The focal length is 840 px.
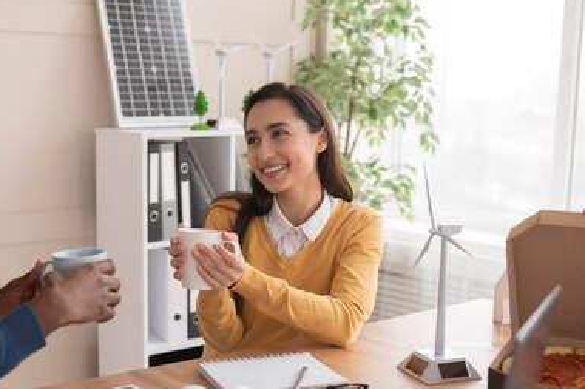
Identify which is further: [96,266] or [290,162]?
[290,162]

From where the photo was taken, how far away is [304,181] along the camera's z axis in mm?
2203

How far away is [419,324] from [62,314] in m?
1.02

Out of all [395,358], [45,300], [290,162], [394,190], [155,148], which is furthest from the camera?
[394,190]

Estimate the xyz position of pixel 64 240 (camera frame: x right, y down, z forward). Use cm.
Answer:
(-87, 17, 316)

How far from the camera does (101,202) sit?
124 inches

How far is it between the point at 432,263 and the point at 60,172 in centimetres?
169

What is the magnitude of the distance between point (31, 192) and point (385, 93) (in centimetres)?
153

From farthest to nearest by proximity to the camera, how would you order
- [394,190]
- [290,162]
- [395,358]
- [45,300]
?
[394,190] → [290,162] → [395,358] → [45,300]

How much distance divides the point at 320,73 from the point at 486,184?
0.87 metres

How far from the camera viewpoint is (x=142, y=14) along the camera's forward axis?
3.23m

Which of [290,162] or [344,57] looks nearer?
[290,162]

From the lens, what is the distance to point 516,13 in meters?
3.61

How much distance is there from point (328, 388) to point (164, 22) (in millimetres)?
2192

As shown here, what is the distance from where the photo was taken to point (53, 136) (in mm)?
3107

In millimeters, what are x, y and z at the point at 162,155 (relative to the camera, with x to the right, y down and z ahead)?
(-467, -142, 3022)

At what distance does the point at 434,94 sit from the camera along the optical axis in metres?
3.69

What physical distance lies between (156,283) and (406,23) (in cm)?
155

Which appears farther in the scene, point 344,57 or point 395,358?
point 344,57

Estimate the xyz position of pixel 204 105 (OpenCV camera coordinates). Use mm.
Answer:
(-332, -334, 3183)

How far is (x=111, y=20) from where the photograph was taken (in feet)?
10.3

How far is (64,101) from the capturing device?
10.2 feet

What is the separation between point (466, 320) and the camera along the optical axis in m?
2.10
